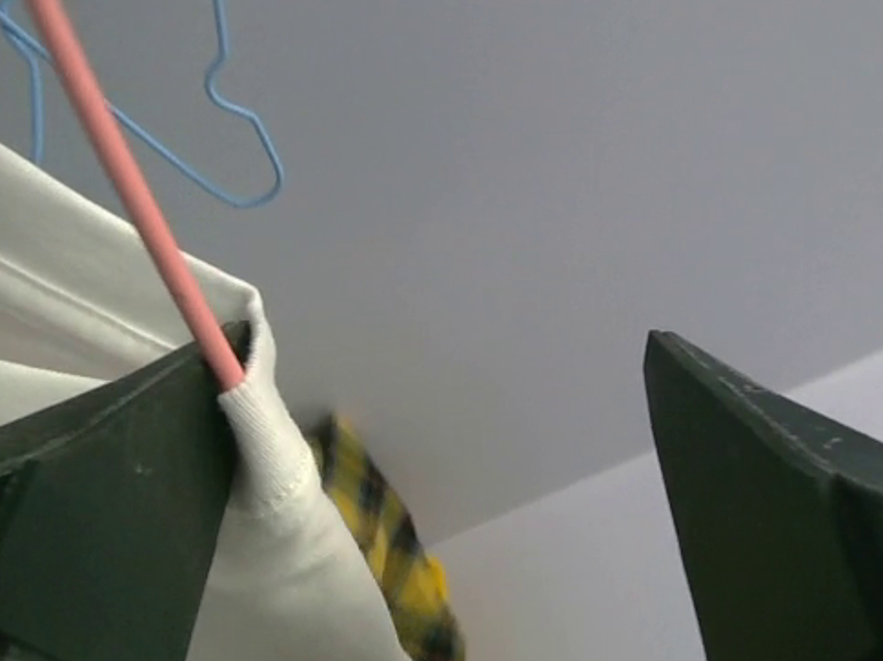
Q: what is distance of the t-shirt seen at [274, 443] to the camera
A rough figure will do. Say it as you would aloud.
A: one hundred twenty-seven millimetres
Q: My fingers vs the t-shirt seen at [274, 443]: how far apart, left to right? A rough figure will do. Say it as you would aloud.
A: left by thirty-one millimetres
